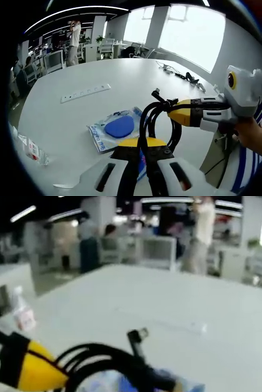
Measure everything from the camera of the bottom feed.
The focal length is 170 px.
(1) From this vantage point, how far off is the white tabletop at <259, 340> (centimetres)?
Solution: 37.9
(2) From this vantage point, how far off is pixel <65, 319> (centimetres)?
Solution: 54.2
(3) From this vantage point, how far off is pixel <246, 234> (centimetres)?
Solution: 416.5
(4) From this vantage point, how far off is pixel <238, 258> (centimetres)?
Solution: 250.6
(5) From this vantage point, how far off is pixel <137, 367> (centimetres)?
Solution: 12.1
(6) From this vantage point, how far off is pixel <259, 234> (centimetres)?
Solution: 391.4
